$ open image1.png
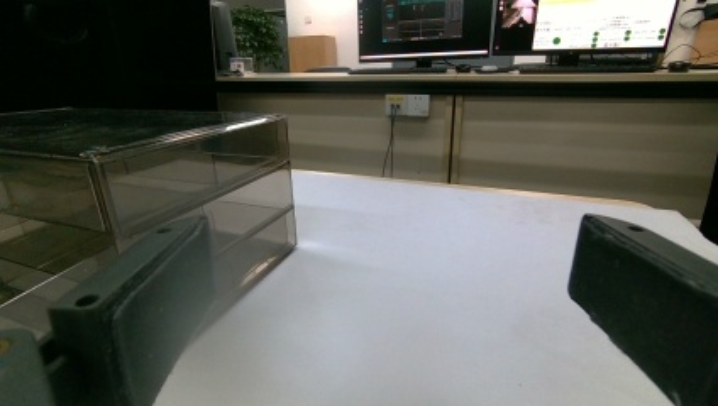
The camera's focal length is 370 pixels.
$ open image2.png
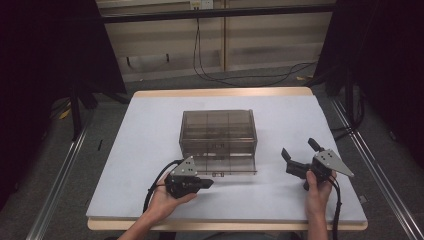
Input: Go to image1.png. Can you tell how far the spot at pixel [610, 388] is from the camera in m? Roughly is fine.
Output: About 0.21 meters.
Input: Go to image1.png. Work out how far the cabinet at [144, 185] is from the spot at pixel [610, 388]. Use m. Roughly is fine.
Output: About 0.29 meters.
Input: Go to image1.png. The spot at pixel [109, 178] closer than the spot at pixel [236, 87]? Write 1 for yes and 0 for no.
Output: 1
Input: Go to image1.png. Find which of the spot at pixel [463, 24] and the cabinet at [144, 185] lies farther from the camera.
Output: The spot at pixel [463, 24].
